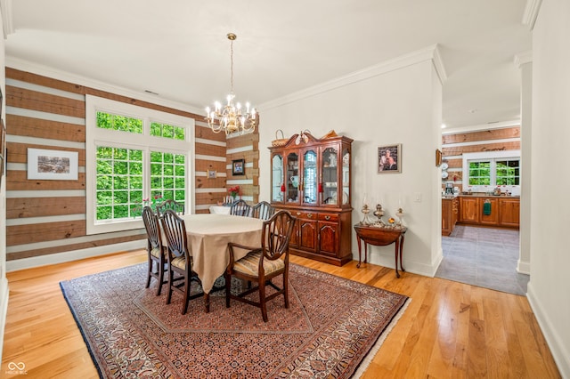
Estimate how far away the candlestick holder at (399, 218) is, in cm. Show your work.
Edges: (399, 207), (401, 227)
Real span ~ 29.0 cm
Span in the image = sqrt((401 - 399)**2 + (227 - 207)**2) = 20 px
Focal length ~ 250 px
Distance = focal length * real span / span in the image = 250 * 29.0 / 20 = 362.5 cm
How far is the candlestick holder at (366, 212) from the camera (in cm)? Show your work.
Edges: (366, 203), (366, 224)
Real span ~ 32.1 cm
Span in the image = 224 - 203 = 21 px
Distance = focal length * real span / span in the image = 250 * 32.1 / 21 = 382.1 cm
